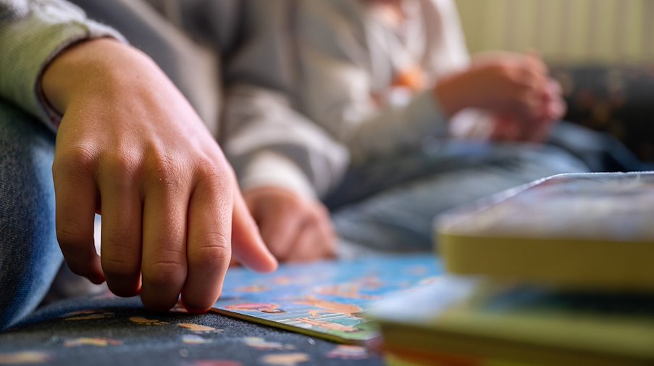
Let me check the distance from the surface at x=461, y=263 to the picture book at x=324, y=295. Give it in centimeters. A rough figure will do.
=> 19 cm
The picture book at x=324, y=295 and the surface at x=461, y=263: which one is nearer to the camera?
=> the surface at x=461, y=263
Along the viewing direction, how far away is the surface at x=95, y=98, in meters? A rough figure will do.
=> 0.56 m
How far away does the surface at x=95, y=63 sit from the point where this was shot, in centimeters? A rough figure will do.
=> 58 cm
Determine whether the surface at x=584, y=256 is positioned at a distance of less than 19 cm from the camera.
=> no
